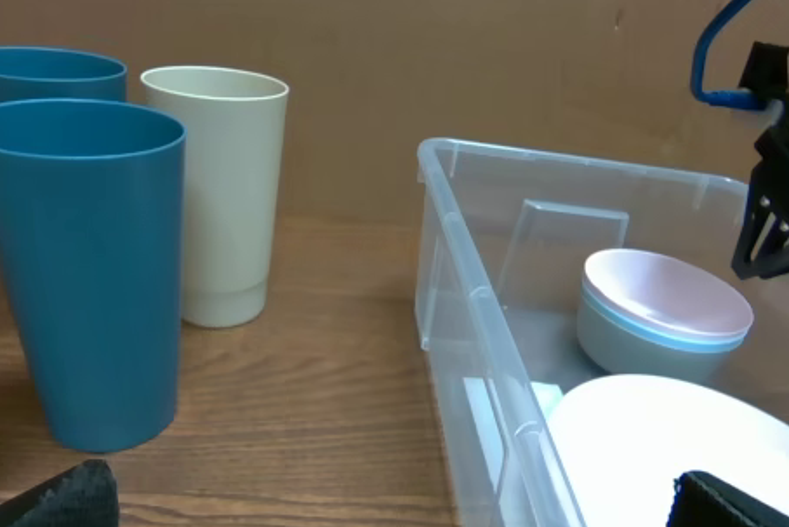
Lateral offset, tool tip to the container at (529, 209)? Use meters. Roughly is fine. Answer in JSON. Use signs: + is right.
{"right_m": 0.11}

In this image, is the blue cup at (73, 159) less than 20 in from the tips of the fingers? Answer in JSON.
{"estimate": true}

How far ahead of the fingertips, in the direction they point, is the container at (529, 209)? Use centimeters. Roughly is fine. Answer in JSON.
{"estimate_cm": 37}

